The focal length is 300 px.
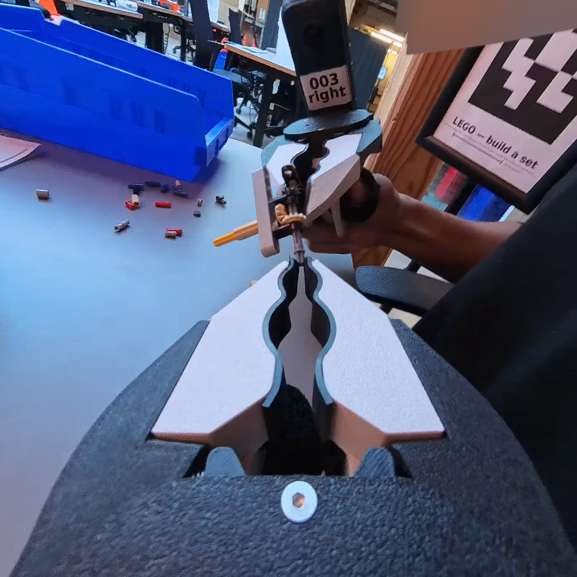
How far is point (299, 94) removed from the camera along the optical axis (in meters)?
2.866

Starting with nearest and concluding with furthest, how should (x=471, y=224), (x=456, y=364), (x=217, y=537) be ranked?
1. (x=217, y=537)
2. (x=456, y=364)
3. (x=471, y=224)

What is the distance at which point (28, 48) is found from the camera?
31.7 centimetres

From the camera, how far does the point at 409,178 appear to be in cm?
76.2

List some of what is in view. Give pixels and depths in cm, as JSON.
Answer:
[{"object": "small lego assembly", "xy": [287, 204], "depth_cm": 15.9}, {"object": "yellow axle", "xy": [233, 237], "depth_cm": 17.1}, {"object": "chair", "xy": [398, 285], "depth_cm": 43.3}, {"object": "blue bin", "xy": [103, 105], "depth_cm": 34.8}, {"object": "grey beam", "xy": [266, 209], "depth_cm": 16.0}]

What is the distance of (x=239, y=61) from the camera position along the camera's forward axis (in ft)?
8.976

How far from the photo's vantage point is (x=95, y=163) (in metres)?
0.373

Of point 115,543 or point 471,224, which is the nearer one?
point 115,543

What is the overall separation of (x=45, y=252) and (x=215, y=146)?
265mm

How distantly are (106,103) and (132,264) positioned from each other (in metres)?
0.216

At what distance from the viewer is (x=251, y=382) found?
0.249 ft

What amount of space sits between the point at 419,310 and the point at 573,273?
24.2 centimetres

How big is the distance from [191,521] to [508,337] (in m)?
0.212

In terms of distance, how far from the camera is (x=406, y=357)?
0.266ft

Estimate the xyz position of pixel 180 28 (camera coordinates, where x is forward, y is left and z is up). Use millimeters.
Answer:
(4129, 1421, 3448)

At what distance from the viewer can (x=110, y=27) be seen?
2968 millimetres

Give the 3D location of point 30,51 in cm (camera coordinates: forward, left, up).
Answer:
(31.8, 25.6, 23.6)

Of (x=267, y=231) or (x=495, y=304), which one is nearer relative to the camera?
(x=267, y=231)
